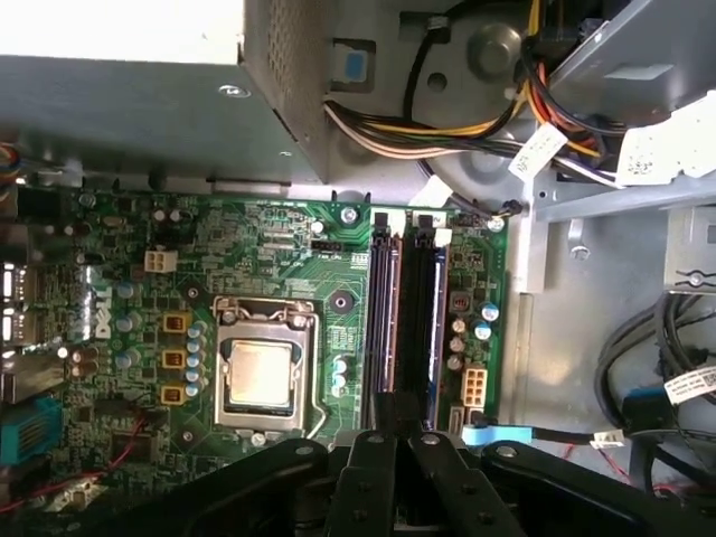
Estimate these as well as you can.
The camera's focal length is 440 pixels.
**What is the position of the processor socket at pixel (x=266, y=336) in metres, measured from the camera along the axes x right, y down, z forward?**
-0.045, 0.031, 0.219

